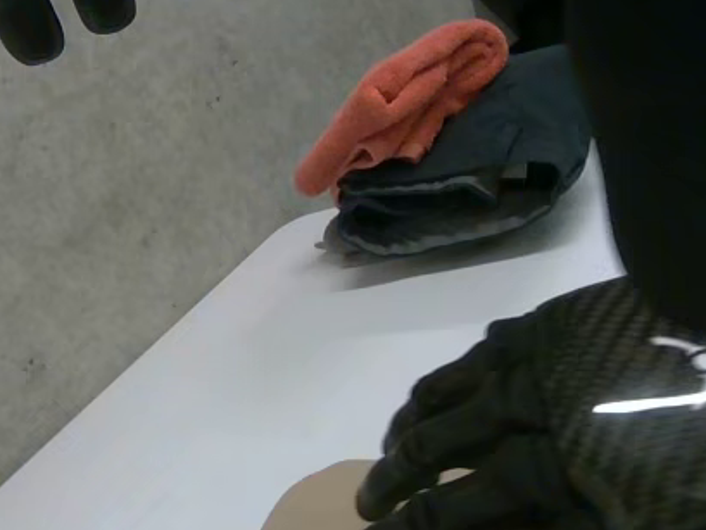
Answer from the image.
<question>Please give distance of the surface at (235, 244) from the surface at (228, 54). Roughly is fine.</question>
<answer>289 millimetres.</answer>
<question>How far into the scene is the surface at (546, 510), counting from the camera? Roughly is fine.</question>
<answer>193 millimetres.</answer>
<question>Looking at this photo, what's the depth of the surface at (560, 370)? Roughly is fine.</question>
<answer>203 millimetres.</answer>
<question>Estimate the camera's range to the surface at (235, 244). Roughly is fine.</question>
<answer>944 millimetres.</answer>
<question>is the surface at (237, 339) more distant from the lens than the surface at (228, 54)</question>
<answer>No.</answer>
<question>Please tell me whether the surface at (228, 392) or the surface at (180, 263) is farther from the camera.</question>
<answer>The surface at (180, 263).</answer>
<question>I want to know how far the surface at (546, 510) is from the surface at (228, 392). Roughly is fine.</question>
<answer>440 millimetres.</answer>
